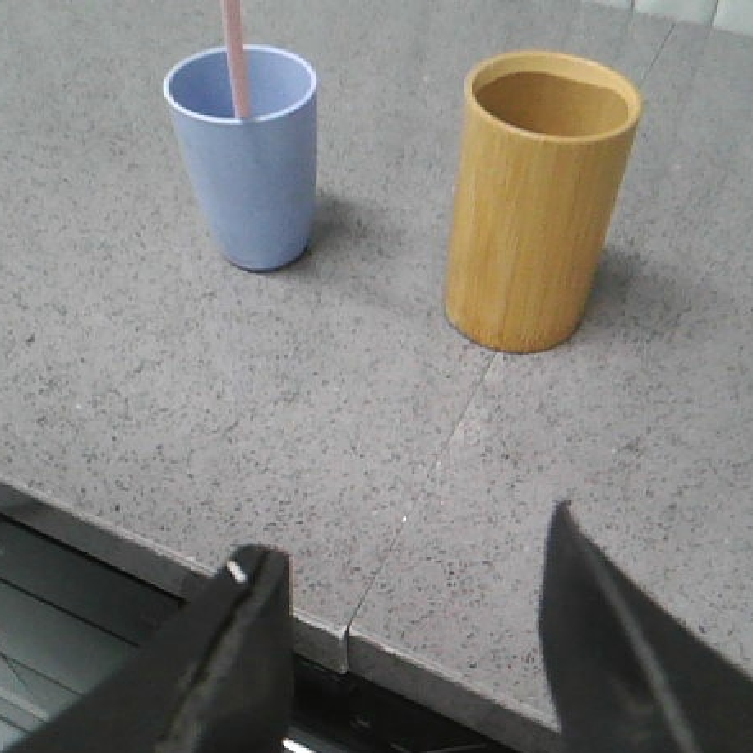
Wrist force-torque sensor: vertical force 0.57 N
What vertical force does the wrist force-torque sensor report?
The sensor reports a vertical force of 0.57 N.
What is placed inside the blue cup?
A thin pink stick
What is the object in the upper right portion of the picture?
It is an open, yellow-brown cylindrical cup with a wood-like grain.
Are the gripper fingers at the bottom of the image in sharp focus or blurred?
The gripper fingers appear blurred.
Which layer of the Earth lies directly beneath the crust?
The mantle lies directly beneath the Earth's crust.
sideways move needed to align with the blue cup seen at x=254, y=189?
Should be 81 mm to the left.
